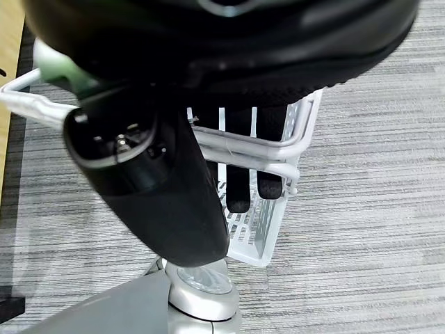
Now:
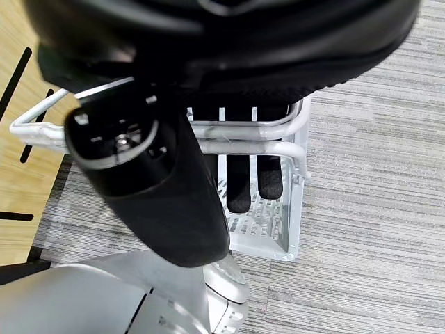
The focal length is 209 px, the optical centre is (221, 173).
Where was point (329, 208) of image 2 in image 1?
[313, 167]
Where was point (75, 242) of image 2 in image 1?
[46, 270]
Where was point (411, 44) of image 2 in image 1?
out of view
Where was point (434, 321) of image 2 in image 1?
[442, 258]
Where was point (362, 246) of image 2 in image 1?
[354, 199]
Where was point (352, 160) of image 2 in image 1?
[328, 111]
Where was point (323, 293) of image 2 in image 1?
[324, 257]
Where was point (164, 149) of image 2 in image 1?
on the gripper
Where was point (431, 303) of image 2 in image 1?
[435, 241]
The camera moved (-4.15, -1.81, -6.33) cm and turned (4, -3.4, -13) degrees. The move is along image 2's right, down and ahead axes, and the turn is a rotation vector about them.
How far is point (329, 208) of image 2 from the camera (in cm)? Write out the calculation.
Match in image 1: (313, 167)
Lens distortion: small
Corrected for the turn = (313, 167) rotated by (-4, 3.4, 13) degrees = (326, 204)
Parallax in y = 204 - 208 = -4 px, too small to triangulate
Depth ≈ 59.6 cm
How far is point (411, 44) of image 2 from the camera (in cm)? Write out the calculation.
Match in image 1: out of view, so can't triangulate
Depth ≈ 72.8 cm
